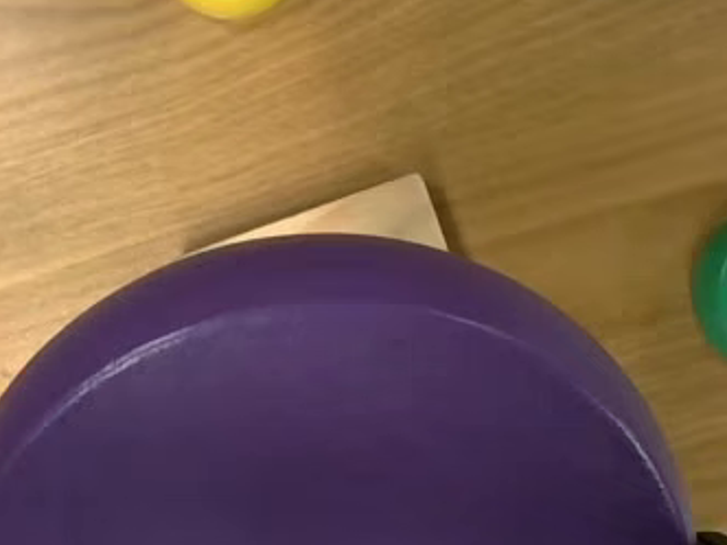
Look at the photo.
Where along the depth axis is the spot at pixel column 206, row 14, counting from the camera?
Approximately 27.0 centimeters
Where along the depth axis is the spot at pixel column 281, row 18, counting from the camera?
Approximately 28.1 centimeters
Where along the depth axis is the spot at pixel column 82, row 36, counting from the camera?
Approximately 27.7 centimeters
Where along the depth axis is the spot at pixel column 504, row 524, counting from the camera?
Approximately 7.8 centimeters
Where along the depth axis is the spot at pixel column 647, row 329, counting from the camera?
Approximately 29.5 centimeters
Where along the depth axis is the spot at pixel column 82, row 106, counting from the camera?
Approximately 27.8 centimeters
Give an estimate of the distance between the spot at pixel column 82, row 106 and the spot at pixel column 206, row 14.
Approximately 5.1 centimeters
